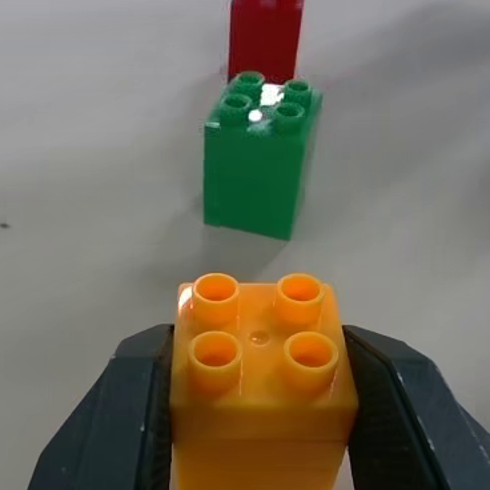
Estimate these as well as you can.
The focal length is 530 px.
What's the minimum gripper opening that fits around the green cube at 261,156?
A) 1.7 cm
B) 3.1 cm
=> B)
How long is the green cube at 261,156 physically?
A) 10.1 cm
B) 2.1 cm
C) 4.6 cm
D) 1.0 cm
=> C)
need distance the red cube at 266,32 to the orange cube at 261,396
A) 9.1 cm
B) 4.6 cm
C) 17.8 cm
=> C)
Could you estimate how far the red cube at 266,32 is from the camera?
A) 10.4 cm
B) 21.0 cm
C) 29.8 cm
D) 14.8 cm
=> B)
For this image, determine the depth of the green cube at 261,156.
A) 15.6 cm
B) 30.5 cm
=> A)
